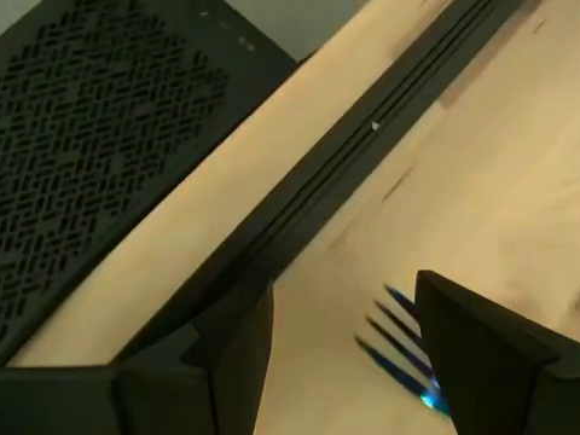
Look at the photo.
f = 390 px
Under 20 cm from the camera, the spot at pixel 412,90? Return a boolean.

true

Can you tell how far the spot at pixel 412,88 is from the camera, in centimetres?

It's about 15.0 cm away.

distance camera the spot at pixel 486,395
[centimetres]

Its depth is about 7.0 cm.

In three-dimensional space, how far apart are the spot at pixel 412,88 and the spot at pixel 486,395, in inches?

approx 4.6 in

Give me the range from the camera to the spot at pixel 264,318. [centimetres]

Looks like 8.9 cm.

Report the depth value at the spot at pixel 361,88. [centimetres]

Somewhere near 14.5 cm.

